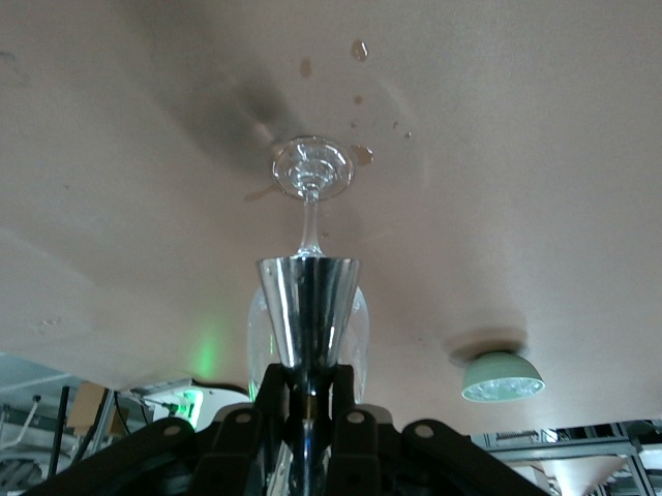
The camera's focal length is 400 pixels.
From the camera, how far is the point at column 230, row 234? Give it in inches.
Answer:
Depth: 16.0 in.
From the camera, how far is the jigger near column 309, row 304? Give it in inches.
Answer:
Depth: 5.7 in.
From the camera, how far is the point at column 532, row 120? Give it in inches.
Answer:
Depth: 11.8 in.
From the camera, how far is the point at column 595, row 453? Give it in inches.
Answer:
Depth: 63.8 in.
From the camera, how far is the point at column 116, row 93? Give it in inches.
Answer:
Depth: 10.9 in.
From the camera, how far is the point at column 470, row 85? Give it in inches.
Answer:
Depth: 10.9 in.
